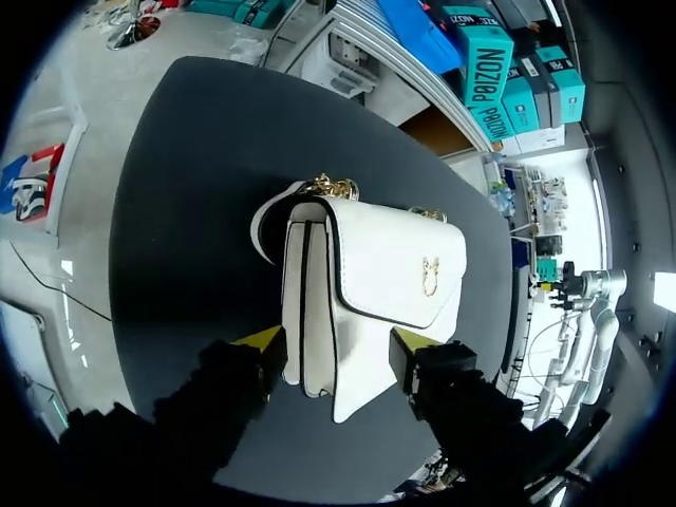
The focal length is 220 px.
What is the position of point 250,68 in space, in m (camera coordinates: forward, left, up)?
(0.147, 0.083, 0.175)

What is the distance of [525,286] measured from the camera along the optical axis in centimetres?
130.1

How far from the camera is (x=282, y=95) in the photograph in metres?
0.169

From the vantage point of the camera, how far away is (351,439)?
0.196 meters

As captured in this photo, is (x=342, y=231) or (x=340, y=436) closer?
(x=342, y=231)

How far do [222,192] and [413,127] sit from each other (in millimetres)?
1305

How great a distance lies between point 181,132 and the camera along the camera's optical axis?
0.117m

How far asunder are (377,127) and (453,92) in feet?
1.978

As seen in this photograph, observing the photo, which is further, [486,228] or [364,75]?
[364,75]

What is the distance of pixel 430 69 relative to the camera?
448mm

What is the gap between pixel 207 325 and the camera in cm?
12.8

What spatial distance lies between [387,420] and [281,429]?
0.530ft

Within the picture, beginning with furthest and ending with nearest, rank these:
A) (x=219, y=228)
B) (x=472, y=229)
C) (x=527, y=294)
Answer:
(x=527, y=294) → (x=472, y=229) → (x=219, y=228)

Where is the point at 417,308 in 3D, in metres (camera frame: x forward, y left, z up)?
(0.152, -0.058, -0.042)

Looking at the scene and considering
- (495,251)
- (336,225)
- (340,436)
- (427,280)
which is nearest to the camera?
(336,225)

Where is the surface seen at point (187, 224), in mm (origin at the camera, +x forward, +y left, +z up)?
(124, 100, 18)

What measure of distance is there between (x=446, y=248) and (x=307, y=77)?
3.310 feet

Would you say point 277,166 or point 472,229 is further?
point 472,229

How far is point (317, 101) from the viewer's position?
19.3cm

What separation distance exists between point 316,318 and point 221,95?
187 millimetres

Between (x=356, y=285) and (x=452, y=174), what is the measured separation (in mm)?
383

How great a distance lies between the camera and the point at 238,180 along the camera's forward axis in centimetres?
14.7

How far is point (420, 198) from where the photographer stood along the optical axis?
0.958 feet
